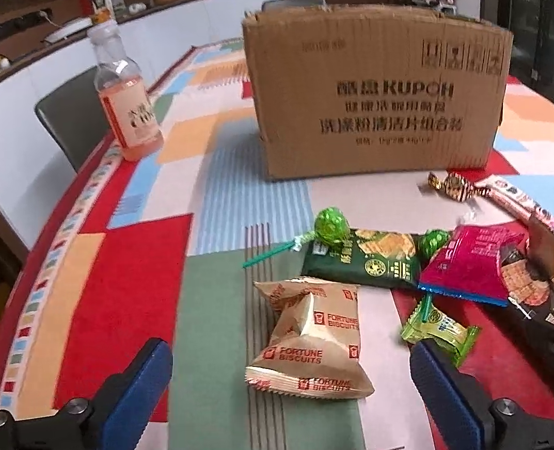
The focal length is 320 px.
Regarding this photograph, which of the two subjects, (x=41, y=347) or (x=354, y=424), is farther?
(x=41, y=347)

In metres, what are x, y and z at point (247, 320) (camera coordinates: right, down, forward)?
(-0.020, 0.062, 0.200)

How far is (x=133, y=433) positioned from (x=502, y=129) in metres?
0.496

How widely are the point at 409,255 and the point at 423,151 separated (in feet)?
0.399

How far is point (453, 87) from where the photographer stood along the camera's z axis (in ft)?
0.736

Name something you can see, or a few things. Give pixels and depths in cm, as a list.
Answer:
- fortune biscuit bag (310, 342): 14.1 cm
- pink drink bottle (129, 105): 35.5 cm
- cardboard box (377, 94): 23.6 cm
- small green packet (441, 329): 15.7 cm

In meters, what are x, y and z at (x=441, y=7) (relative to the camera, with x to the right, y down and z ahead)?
(1.104, -1.549, 1.606)

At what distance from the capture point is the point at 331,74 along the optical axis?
22.6 cm

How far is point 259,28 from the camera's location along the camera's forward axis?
202mm

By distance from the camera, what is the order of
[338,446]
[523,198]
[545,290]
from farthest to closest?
[523,198] > [545,290] > [338,446]

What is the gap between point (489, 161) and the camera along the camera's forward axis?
0.976ft

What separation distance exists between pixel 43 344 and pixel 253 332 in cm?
18.3

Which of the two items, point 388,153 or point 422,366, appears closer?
point 422,366

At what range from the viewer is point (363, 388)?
0.144 metres

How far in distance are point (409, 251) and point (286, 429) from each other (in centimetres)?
14.3

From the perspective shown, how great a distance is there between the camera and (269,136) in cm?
26.8

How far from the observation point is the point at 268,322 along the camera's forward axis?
0.196 m

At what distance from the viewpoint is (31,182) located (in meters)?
0.800
